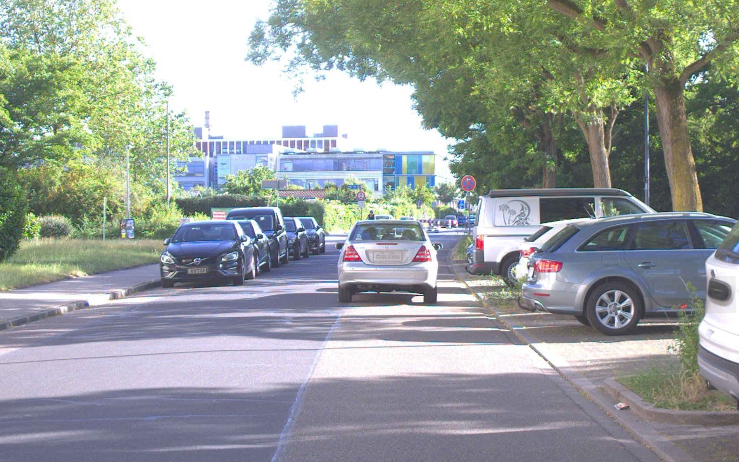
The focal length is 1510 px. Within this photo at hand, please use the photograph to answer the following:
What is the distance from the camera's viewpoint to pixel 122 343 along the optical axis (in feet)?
56.7

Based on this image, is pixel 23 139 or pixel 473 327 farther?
pixel 23 139

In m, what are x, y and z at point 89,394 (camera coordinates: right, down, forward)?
(-2.30, 1.34, 12.37)

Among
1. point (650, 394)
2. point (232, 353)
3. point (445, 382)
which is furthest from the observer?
point (232, 353)

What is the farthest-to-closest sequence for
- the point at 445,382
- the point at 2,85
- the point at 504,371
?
the point at 2,85, the point at 504,371, the point at 445,382

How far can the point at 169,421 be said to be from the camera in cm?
1064

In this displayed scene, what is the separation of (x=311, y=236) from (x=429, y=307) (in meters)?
27.7

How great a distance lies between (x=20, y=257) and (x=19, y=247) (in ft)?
2.27

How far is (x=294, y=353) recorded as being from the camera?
16060mm

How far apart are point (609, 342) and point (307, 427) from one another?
25.7ft

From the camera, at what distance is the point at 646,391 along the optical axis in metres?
12.0

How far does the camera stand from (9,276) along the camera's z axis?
2954 centimetres

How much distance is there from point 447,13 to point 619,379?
1416 cm

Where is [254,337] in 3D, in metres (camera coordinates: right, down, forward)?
(-1.37, 1.26, 17.97)

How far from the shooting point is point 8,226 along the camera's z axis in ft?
117

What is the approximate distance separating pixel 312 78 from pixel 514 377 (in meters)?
20.8

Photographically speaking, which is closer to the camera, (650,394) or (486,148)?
(650,394)

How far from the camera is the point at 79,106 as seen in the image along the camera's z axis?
260ft

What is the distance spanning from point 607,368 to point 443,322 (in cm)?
637

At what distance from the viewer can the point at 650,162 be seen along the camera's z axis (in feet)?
202

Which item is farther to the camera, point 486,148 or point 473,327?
point 486,148

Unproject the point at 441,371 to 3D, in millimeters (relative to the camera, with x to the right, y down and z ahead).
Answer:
(696, 1336, 14488)

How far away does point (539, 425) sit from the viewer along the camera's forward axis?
35.1 feet
